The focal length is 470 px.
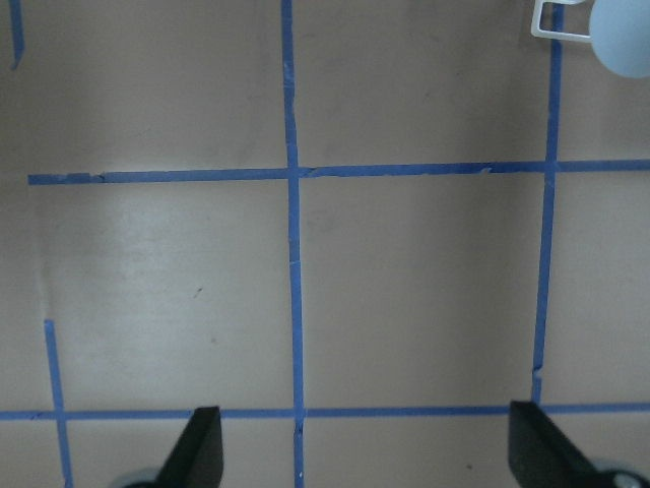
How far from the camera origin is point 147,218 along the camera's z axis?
0.451m

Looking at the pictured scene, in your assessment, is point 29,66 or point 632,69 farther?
point 29,66

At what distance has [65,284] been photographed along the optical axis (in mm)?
463

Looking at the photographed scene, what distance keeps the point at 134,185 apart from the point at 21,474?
33.9 cm

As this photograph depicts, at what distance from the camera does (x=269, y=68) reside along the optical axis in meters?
0.426

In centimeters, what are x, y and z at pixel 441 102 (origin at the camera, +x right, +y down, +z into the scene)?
(10.4, -12.9, 42.9)

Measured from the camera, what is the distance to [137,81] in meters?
0.429

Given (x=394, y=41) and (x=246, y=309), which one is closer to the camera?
(x=394, y=41)

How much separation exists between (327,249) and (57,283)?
268mm

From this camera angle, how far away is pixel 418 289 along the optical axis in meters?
0.460

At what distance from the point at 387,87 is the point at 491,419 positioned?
34.4 cm

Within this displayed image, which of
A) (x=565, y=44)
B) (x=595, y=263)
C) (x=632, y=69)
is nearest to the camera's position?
(x=632, y=69)

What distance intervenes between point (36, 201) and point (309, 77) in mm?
285

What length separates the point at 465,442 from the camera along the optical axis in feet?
1.597

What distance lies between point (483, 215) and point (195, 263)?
11.01 inches

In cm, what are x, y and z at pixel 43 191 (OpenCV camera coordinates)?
(-27.0, -5.0, 44.8)

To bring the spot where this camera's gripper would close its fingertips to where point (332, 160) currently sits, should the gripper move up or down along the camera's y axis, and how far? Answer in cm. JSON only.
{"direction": "up", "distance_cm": 13.6}

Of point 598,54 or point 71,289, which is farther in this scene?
point 71,289

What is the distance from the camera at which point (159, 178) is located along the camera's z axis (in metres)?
0.444

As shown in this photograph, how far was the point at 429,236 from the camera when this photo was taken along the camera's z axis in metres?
0.450

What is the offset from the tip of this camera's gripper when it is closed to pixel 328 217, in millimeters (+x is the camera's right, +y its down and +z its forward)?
(-10, -83, 288)

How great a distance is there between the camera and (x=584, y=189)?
440mm

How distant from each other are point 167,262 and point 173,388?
0.131m

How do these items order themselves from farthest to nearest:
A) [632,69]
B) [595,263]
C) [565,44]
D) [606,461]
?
1. [606,461]
2. [595,263]
3. [565,44]
4. [632,69]

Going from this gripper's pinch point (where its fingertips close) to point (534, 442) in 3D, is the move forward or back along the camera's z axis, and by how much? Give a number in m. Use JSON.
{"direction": "back", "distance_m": 0.034}

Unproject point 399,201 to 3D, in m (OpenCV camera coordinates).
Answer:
(0.068, -0.040, 0.445)

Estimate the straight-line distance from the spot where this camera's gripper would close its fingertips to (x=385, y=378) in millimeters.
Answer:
329
